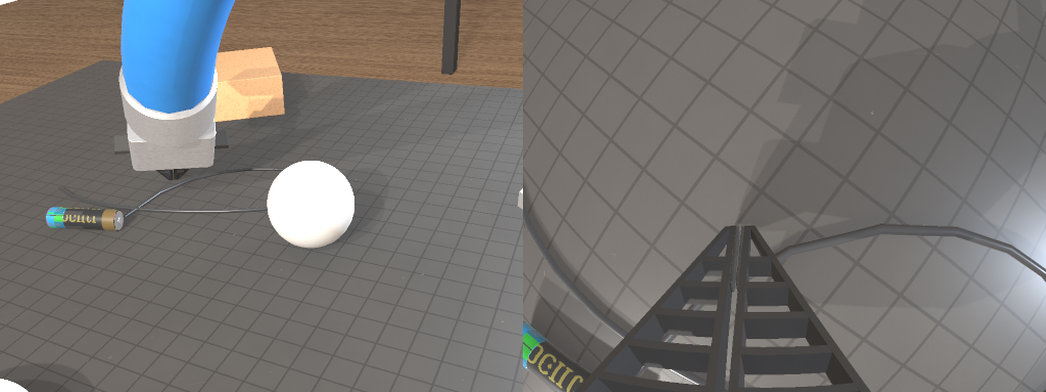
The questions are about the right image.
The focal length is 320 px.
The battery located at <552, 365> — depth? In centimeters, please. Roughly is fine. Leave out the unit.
10
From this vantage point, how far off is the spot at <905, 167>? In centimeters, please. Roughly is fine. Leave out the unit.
10
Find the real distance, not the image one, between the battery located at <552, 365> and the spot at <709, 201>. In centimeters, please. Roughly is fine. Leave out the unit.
10
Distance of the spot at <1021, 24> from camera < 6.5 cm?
no
